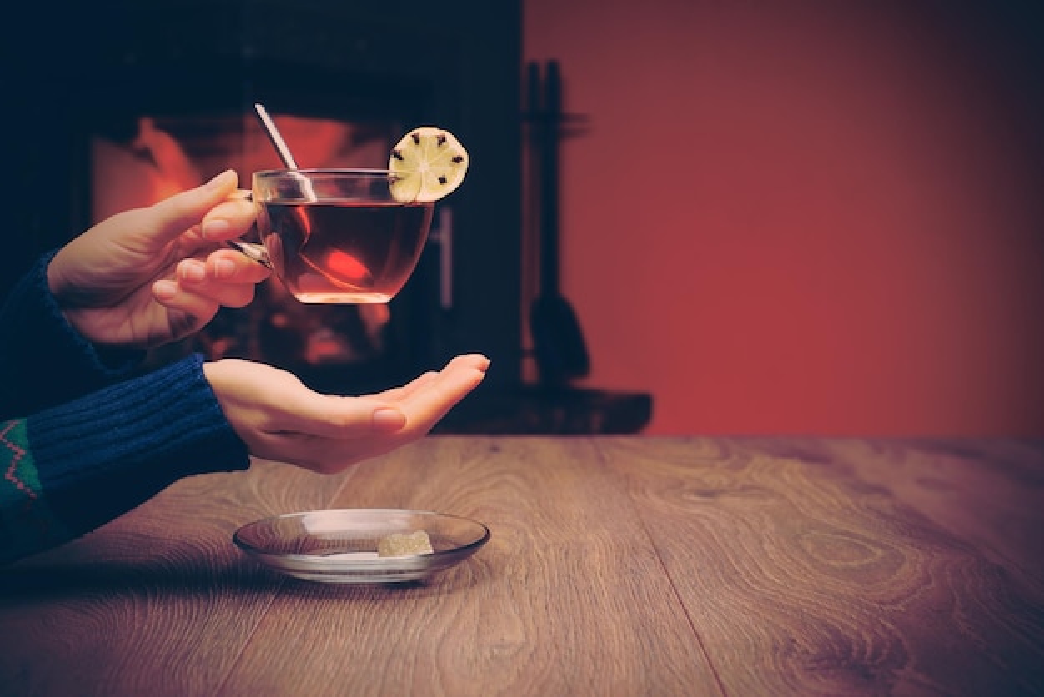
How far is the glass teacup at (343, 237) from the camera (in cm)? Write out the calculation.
Endpoints: (256, 226), (431, 226)
Physical span ≈ 12.0 cm
Span in the image = 431 − 256 = 175 px
Focal length ≈ 1130 px
Depth = focal length × physical span ÷ span in the image = 1130 × 12.0 ÷ 175 = 77.5 cm
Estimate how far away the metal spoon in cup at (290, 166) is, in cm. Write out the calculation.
Endpoints: (271, 116), (247, 256)
Physical span ≈ 10.6 cm
Span in the image = √((271 − 247)² + (256 − 116)²) = 142 px
Depth = focal length × physical span ÷ span in the image = 1130 × 10.6 ÷ 142 = 84.4 cm
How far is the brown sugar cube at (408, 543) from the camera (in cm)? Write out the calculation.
Endpoints: (376, 548), (432, 543)
Physical span ≈ 3.5 cm
Span in the image = √((432 − 376)² + (548 − 543)²) = 56 px
Depth = focal length × physical span ÷ span in the image = 1130 × 3.5 ÷ 56 = 70.6 cm
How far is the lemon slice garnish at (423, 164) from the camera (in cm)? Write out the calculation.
Endpoints: (388, 164), (468, 164)
Physical span ≈ 5.7 cm
Span in the image = 468 − 388 = 80 px
Depth = focal length × physical span ÷ span in the image = 1130 × 5.7 ÷ 80 = 80.5 cm
